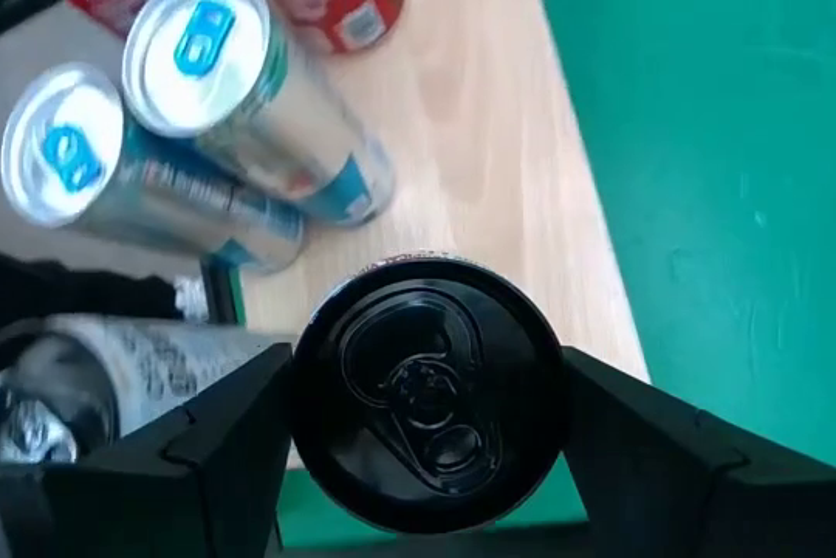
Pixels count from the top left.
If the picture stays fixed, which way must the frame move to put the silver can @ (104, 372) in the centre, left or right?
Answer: left
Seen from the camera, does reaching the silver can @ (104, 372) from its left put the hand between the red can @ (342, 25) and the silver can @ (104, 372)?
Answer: no
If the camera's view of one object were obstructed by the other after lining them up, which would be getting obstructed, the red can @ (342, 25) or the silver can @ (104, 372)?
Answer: the red can
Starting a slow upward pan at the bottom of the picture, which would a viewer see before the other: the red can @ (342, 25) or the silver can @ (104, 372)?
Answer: the silver can
